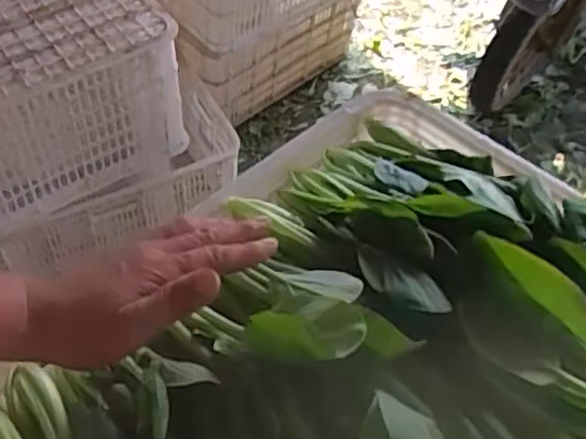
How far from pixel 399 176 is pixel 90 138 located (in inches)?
32.36

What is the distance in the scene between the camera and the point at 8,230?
4.082 ft

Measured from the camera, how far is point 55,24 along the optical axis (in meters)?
1.201

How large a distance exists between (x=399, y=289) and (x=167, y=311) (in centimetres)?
17.4

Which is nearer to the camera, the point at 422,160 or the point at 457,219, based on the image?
the point at 457,219

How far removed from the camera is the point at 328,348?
449 mm

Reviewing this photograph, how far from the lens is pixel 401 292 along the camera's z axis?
500 mm

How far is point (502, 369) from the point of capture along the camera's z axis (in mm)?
480

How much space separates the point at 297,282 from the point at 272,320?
67 millimetres

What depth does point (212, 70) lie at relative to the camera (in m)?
1.681

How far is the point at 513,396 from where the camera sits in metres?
0.475

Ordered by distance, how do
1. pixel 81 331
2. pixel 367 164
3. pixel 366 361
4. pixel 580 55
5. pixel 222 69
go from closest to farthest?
pixel 81 331, pixel 366 361, pixel 367 164, pixel 222 69, pixel 580 55

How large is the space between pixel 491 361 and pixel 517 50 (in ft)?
5.124

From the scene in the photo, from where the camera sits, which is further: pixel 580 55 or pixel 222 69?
pixel 580 55

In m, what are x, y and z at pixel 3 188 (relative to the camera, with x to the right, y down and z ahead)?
(-0.532, -0.057, 1.197)

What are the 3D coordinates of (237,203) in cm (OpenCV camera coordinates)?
(-4.9, -1.4, 59.0)

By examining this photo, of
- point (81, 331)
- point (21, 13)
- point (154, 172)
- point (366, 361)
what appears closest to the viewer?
point (81, 331)

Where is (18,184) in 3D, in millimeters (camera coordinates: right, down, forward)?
(-507, -64, 1205)

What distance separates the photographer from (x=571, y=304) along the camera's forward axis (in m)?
0.496

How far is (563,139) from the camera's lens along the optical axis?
201.2 cm

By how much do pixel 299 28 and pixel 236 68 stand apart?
306 millimetres

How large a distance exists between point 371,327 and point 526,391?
113 millimetres

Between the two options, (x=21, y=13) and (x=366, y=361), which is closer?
(x=366, y=361)
